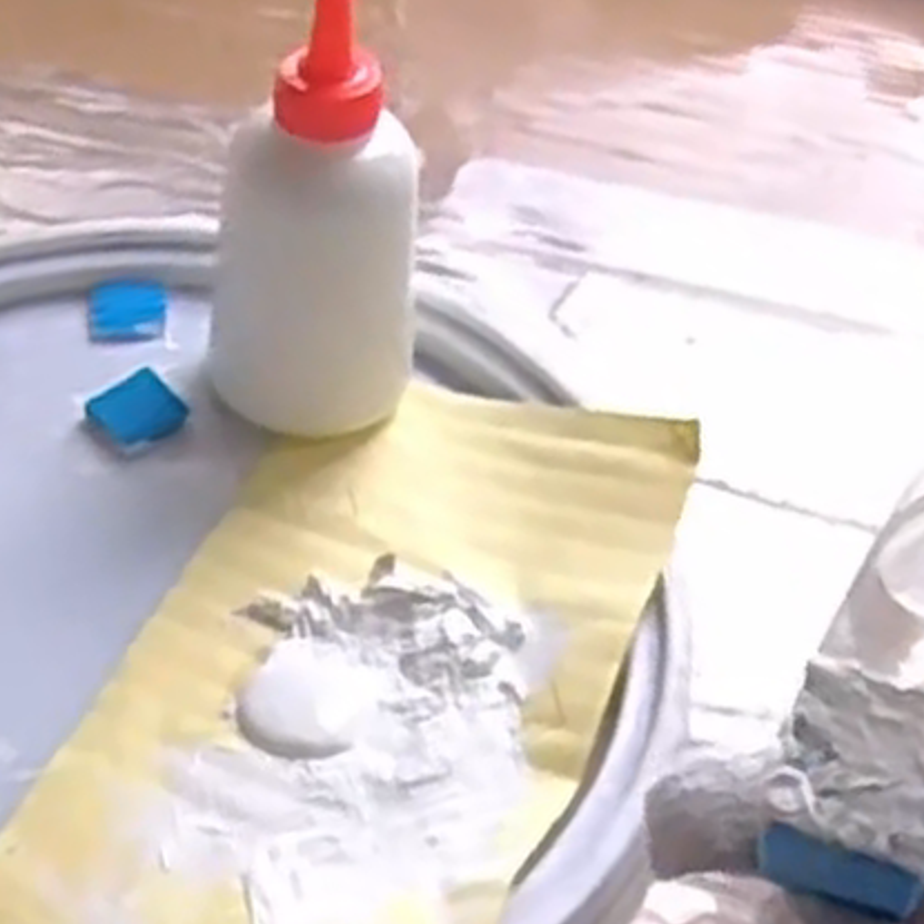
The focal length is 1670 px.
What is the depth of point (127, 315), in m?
0.545
